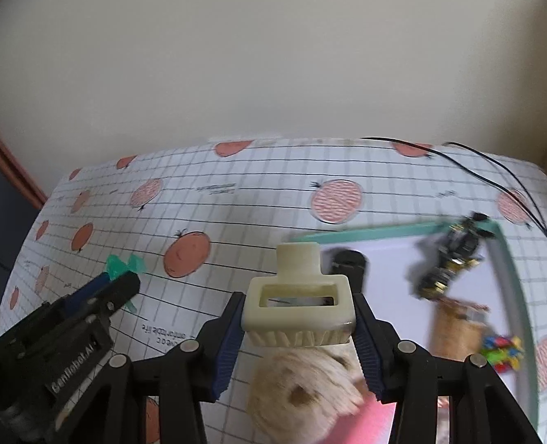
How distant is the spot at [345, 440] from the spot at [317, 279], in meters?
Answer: Roughly 0.140 meters in a straight line.
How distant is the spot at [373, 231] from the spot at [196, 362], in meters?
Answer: Roughly 0.202 meters in a straight line.
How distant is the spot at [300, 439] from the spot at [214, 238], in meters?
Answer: Roughly 0.241 meters in a straight line.
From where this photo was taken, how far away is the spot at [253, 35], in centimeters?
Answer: That's 31.9 centimeters.
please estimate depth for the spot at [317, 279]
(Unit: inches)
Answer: Around 4.6 inches.
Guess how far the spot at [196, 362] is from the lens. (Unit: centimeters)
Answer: It's roughly 7.4 centimeters from the lens.
